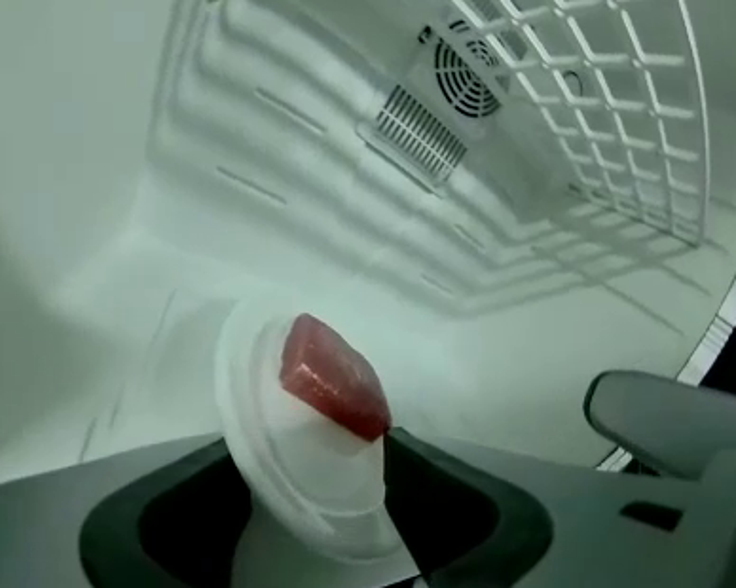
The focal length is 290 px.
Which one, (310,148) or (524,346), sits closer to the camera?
(310,148)

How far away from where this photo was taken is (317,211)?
0.700 ft

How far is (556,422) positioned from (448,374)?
0.397 feet

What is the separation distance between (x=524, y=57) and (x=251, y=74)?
24.6 centimetres

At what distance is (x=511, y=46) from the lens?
0.20 meters

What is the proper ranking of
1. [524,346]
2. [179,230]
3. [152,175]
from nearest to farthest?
1. [152,175]
2. [179,230]
3. [524,346]

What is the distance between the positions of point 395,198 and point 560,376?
8.71 inches

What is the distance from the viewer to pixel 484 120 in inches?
8.67

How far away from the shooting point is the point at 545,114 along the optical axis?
18.6cm

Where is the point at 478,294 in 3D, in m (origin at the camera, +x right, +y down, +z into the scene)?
(0.131, 0.002, 0.334)

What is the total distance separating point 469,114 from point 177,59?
0.704 feet

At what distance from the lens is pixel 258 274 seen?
0.22 metres

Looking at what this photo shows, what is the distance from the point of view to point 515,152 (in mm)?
256

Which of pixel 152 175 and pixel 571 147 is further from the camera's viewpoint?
pixel 571 147

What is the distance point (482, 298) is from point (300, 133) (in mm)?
265

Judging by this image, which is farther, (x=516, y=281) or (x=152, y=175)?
(x=516, y=281)

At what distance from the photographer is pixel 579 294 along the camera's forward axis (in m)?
0.25

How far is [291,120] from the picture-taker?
0.564ft

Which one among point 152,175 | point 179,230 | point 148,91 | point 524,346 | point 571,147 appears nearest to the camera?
point 148,91

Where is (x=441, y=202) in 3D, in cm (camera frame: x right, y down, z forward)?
(6.8, -8.4, 25.6)

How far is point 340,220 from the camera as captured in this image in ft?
0.74

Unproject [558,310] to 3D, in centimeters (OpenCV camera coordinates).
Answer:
(18.9, 1.7, 26.4)

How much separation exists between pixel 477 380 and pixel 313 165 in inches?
10.56
